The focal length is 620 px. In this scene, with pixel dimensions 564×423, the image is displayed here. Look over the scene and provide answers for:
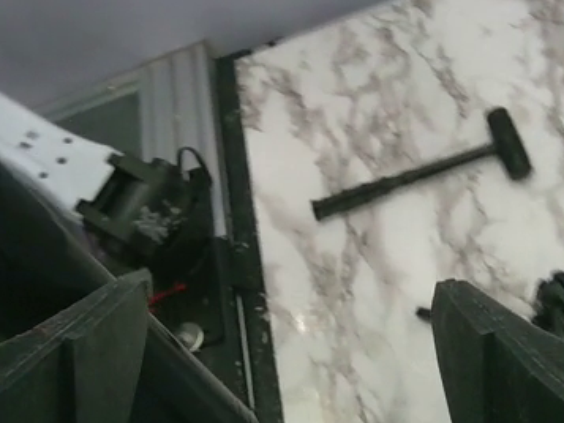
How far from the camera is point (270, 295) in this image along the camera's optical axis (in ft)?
1.913

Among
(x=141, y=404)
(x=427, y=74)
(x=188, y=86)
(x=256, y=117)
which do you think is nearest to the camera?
(x=141, y=404)

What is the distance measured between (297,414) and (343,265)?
137 millimetres

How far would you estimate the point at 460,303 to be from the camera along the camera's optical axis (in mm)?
123

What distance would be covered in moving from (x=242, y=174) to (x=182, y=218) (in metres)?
0.136

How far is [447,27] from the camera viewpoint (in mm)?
658

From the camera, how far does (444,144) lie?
592mm

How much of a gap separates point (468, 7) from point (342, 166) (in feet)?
0.753

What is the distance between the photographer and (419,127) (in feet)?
2.004

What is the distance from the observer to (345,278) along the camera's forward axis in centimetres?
56.4

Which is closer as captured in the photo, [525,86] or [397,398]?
[397,398]

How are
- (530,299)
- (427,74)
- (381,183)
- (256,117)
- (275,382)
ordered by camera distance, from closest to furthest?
(530,299) < (275,382) < (381,183) < (427,74) < (256,117)

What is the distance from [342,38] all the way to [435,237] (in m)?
0.277

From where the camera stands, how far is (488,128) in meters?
0.567

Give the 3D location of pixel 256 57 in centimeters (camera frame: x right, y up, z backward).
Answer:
(-2.9, 18.2, -73.7)

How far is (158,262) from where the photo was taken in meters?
0.577

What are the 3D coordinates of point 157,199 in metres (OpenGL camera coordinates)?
(-0.103, 0.010, -0.520)

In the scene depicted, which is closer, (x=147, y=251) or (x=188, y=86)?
(x=147, y=251)

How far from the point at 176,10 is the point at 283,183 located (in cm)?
26.1

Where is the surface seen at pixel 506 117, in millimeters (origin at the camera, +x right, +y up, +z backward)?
(206, 86, -560)

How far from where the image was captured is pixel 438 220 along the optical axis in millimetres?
558

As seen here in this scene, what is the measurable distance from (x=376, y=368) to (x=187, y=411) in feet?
1.170

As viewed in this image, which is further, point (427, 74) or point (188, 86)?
point (188, 86)
